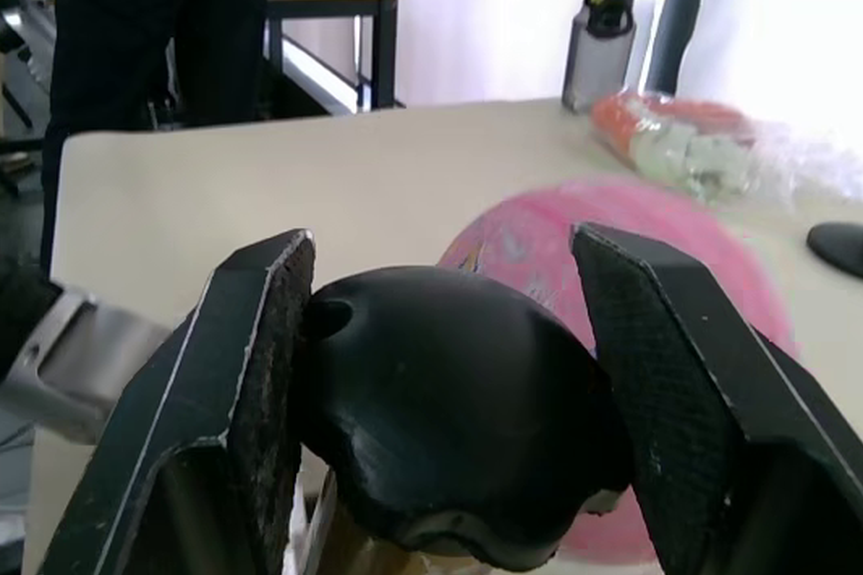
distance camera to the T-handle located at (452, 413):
7 centimetres
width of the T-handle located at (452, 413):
4 centimetres
